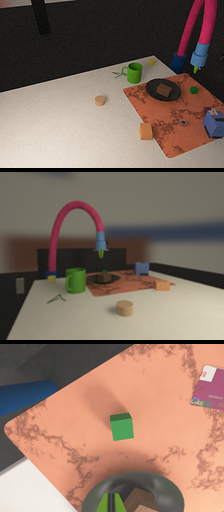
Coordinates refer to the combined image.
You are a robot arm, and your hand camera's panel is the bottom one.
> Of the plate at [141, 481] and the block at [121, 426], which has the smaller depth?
The block.
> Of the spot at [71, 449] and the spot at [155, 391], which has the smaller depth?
The spot at [155, 391].
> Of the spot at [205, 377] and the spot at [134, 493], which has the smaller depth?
The spot at [205, 377].
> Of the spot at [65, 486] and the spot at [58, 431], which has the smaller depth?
The spot at [58, 431].
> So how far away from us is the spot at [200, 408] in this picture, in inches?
Around 8.2 inches.
